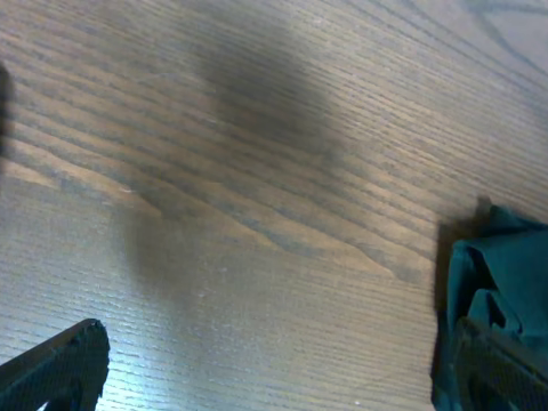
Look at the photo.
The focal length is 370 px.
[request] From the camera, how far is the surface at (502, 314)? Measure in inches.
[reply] Approximately 8.8 inches
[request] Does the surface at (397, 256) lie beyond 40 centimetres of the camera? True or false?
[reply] False
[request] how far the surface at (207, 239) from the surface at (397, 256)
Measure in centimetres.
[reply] Approximately 13.2 centimetres
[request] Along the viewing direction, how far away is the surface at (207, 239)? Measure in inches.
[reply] Approximately 8.9 inches
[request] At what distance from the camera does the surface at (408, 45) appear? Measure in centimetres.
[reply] Approximately 29.3 centimetres
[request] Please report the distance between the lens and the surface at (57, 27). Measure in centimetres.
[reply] Approximately 22.2 centimetres
